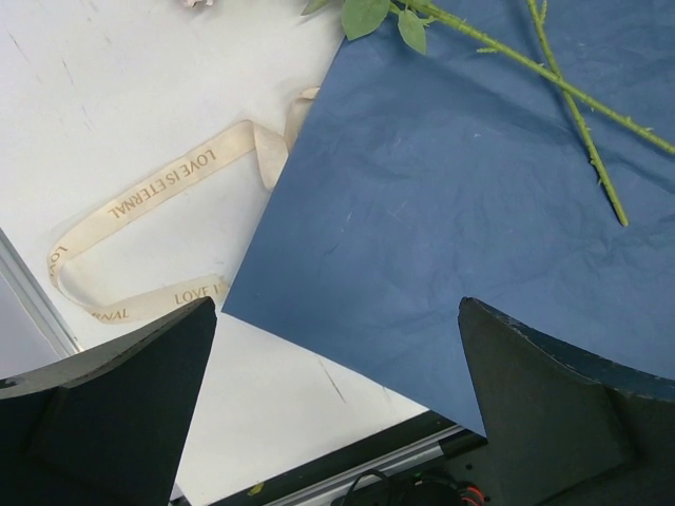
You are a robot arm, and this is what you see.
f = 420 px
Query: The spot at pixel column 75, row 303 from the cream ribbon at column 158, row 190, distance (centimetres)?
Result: 14.1 centimeters
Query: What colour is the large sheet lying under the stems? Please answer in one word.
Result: Blue
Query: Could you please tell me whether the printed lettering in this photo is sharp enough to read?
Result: Yes, the lettering is clear enough to read in most places.
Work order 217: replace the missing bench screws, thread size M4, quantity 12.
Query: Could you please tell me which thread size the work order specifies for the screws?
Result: M4 thread
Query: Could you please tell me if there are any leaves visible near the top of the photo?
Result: Yes, there are some green leaves near the top.
